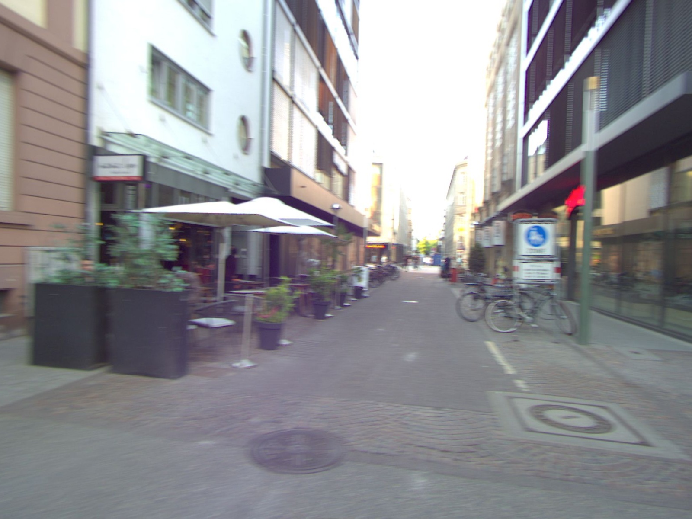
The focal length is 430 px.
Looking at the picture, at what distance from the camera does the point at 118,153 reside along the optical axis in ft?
25.8

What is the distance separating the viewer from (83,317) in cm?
499

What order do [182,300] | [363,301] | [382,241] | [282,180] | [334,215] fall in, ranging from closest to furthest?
[182,300] < [363,301] < [282,180] < [334,215] < [382,241]

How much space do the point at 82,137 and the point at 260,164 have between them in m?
8.58

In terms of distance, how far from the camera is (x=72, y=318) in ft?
16.5

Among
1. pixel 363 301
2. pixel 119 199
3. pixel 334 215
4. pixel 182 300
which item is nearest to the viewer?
pixel 182 300

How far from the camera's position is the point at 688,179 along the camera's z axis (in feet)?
37.7

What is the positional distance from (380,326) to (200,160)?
23.5ft

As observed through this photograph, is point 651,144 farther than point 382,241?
No

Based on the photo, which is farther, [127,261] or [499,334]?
[499,334]

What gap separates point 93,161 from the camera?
8010mm

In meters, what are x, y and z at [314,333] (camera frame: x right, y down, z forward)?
(-0.60, 1.34, 8.04)

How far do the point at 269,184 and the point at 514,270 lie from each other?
422 inches

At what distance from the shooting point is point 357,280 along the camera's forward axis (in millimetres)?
16961

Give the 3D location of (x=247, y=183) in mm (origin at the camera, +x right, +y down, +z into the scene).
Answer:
(-3551, -2639, 15196)

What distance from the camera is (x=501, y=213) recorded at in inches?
1051

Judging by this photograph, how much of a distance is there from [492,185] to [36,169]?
32.9m

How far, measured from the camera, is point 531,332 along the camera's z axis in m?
8.10

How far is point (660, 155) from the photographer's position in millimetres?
10699

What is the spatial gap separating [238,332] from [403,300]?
7960mm

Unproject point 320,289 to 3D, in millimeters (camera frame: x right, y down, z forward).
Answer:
(-606, 705, 10144)

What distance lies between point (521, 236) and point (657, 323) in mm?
3373

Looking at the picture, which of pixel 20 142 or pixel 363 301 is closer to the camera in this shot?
pixel 20 142
